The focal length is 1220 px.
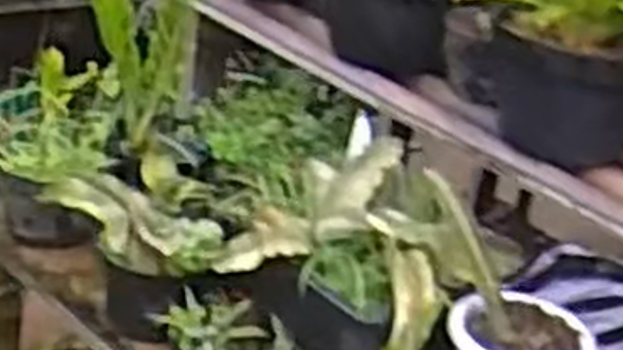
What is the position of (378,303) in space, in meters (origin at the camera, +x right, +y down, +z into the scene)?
(0.080, 0.155, 1.478)

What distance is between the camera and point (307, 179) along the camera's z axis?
159.8 centimetres

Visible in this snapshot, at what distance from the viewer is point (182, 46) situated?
1954 mm

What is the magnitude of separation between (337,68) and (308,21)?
12.3 cm

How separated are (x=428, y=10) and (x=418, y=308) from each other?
17.35 inches

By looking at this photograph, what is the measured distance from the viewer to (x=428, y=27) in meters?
1.652

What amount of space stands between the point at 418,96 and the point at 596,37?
0.290 m

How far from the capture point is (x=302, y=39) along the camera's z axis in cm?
183.4

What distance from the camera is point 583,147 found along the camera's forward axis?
1489mm

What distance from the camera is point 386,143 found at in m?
1.561

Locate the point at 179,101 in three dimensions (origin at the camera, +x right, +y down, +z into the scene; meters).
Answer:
(-0.208, -0.116, 1.929)

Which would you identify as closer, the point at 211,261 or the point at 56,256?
the point at 211,261

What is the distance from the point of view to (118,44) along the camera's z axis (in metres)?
1.867

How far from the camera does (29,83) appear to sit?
1769mm

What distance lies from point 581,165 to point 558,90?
10.4 centimetres

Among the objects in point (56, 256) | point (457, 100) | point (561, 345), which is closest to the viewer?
point (561, 345)

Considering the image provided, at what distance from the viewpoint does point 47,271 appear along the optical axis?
1.780 m

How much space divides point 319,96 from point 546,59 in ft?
1.439

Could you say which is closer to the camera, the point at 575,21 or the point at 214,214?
the point at 575,21

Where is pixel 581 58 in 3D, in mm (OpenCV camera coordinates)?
(321, -139, 1438)

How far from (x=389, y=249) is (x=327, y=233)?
0.079 m

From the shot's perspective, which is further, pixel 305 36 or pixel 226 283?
pixel 305 36

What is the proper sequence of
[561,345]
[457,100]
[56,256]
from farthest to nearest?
1. [56,256]
2. [457,100]
3. [561,345]
